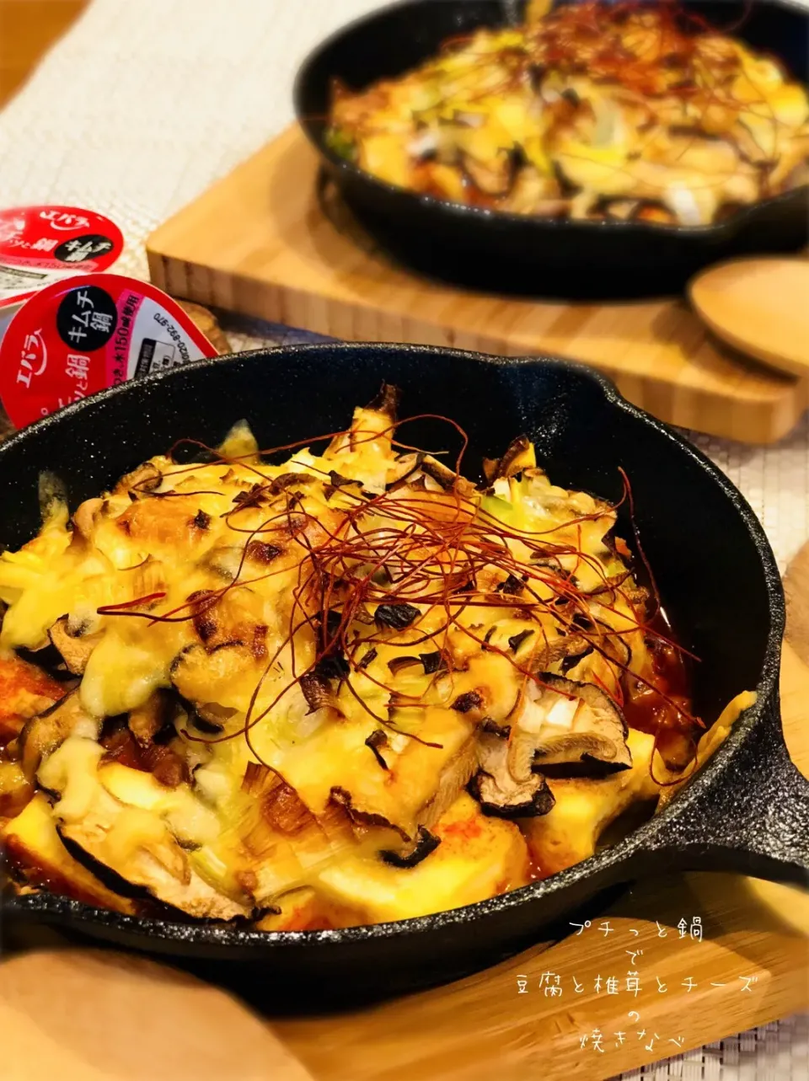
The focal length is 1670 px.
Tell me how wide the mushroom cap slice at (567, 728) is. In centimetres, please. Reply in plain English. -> The span of the mushroom cap slice at (567, 728) from edge to edge is 3.0 cm.
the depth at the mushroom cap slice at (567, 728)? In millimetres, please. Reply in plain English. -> The z-distance from the camera to the mushroom cap slice at (567, 728) is 436 mm.
